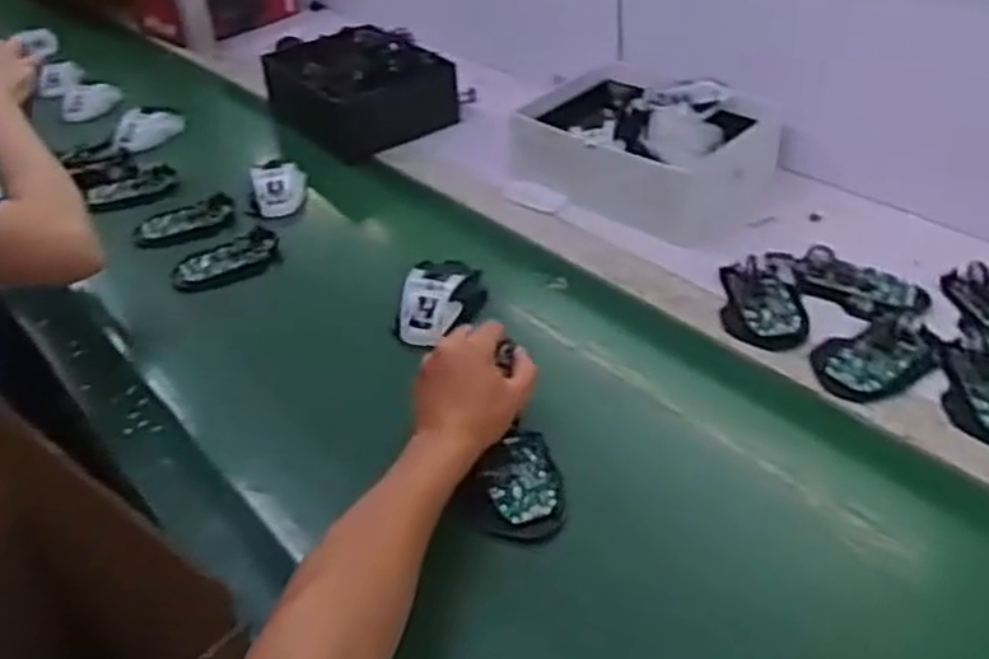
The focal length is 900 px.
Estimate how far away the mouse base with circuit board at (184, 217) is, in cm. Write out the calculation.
Edge pixels: (133, 241), (235, 207)
Actual span ≈ 12.6 cm
Span in pixels = √((235 − 133)² + (241 − 207)²) = 108 px
Depth = focal length × actual span / span in pixels = 900 × 12.6 / 108 = 105.0 cm
